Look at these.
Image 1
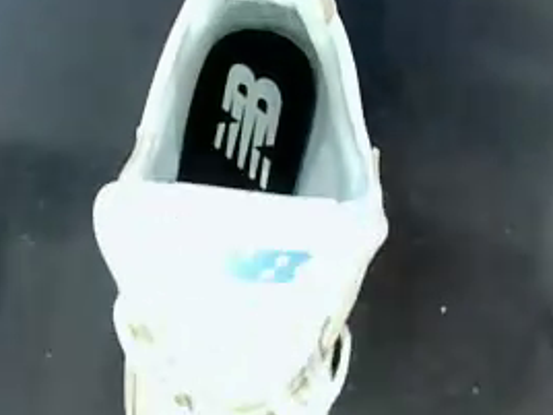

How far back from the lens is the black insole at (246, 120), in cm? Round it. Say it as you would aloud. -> twenty-one centimetres
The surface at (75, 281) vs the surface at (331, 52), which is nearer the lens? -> the surface at (331, 52)
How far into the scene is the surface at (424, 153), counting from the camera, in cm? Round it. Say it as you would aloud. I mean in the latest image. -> twenty-five centimetres
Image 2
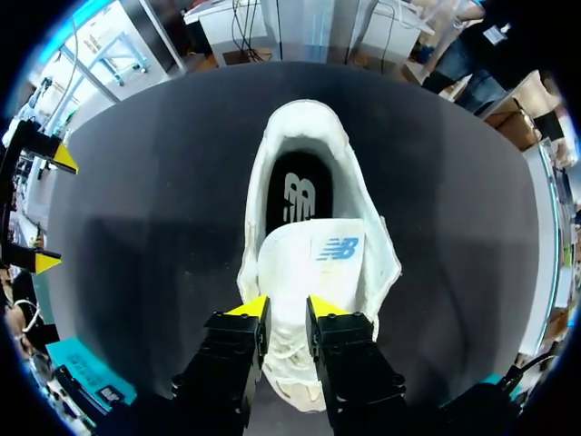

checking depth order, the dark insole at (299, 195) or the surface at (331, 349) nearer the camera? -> the surface at (331, 349)
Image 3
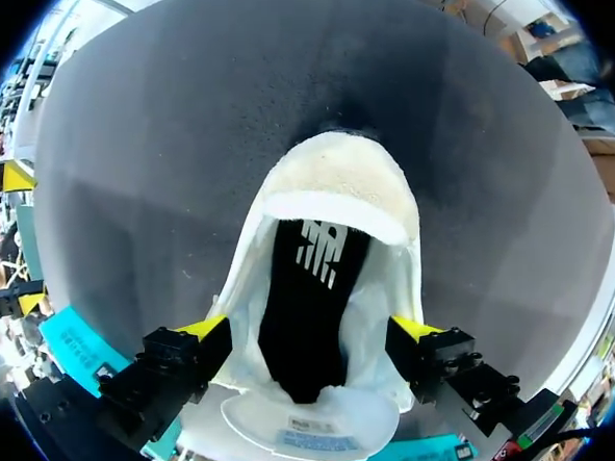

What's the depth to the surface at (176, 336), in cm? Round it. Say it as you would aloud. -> seven centimetres
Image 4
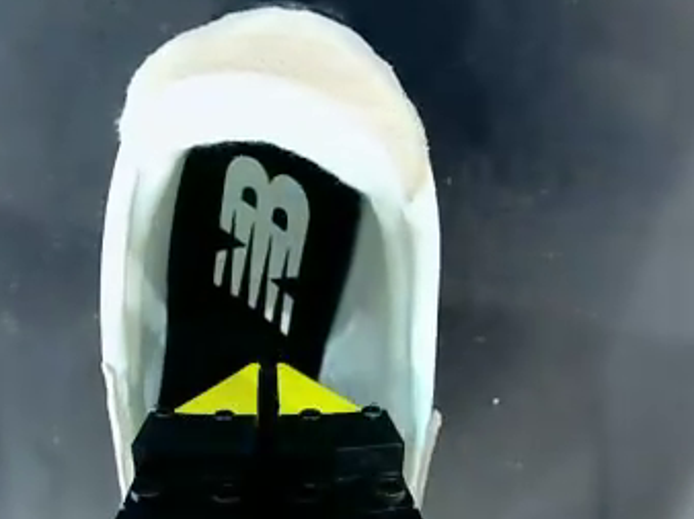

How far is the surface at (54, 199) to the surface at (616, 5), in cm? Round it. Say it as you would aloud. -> thirty centimetres
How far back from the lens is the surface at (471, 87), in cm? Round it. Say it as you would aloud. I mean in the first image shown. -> twenty-six centimetres
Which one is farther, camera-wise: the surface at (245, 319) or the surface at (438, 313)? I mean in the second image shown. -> the surface at (438, 313)
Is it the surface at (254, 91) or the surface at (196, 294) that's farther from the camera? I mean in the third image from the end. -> the surface at (254, 91)
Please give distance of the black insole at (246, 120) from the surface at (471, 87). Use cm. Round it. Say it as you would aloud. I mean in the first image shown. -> fifteen centimetres
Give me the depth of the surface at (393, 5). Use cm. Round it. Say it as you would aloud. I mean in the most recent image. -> sixteen centimetres
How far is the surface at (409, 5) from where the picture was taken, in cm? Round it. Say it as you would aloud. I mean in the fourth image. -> sixteen centimetres
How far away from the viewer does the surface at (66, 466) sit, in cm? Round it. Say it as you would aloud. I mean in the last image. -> twenty centimetres
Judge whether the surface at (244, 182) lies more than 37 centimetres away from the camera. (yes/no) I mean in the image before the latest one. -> no
